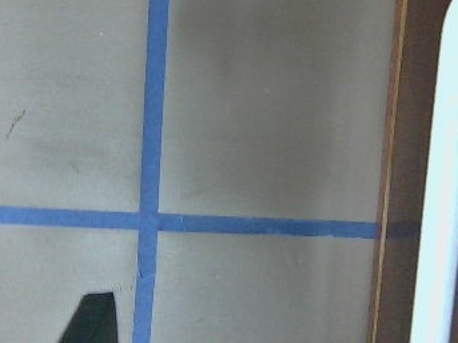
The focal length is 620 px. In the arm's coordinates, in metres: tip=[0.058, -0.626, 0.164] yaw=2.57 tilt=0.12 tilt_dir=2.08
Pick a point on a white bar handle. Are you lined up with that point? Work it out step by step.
White bar handle: at (453, 186)
Where the gripper would land: (242, 132)
Error right in the picture ~ 0.049 m
Error up in the picture ~ 0.021 m, ignoring height (the point only appears below the landing spot because of the viewpoint)
Picture right, in the arm's axes = (cos(yaw), sin(yaw)) = (cos(2.57), sin(2.57)) = (-0.841, 0.541)
Picture up, in the arm's axes = (-sin(yaw), cos(yaw)) = (-0.541, -0.841)
Move = error right * picture right + error up * picture up = 0.049 * (-0.841, 0.541) + 0.021 * (-0.541, -0.841) = (-0.053, 0.009) m
New position = tip + move = (0.058, -0.626) + (-0.053, 0.009) = (0.005, -0.617) m
Length of the move = sqrt((-0.053)**2 + 0.009**2) = 0.054 m
Lined up (within 0.02 m)? 0.054 >= 0.02, so no
